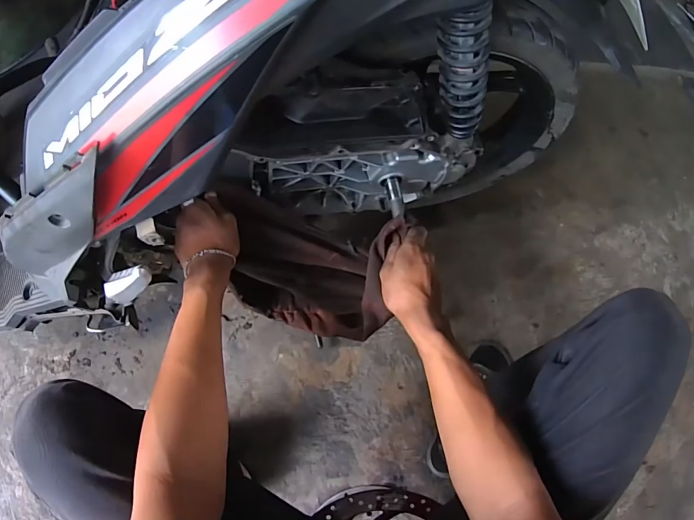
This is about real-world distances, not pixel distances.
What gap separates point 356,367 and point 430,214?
0.34m

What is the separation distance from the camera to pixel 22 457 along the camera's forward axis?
0.26 metres

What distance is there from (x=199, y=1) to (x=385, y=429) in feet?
2.35

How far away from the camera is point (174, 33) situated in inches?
7.95

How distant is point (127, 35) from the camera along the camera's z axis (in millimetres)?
205

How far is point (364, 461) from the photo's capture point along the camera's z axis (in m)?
0.72

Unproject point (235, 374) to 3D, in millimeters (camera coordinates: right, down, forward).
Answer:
(-203, 208, 758)

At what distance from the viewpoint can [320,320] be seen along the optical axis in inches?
23.57

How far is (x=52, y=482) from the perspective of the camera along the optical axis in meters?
0.26

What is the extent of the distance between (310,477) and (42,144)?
672 millimetres

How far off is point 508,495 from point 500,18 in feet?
1.58

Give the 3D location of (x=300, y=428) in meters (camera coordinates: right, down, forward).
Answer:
(-0.083, 0.300, 0.734)

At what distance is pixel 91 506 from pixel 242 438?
0.48m

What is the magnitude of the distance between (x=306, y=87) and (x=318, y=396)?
0.55 m

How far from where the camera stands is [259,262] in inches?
22.39

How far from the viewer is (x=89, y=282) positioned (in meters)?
0.51

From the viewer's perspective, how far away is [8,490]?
623 millimetres

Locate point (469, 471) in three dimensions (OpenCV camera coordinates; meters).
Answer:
(0.118, 0.198, 0.365)
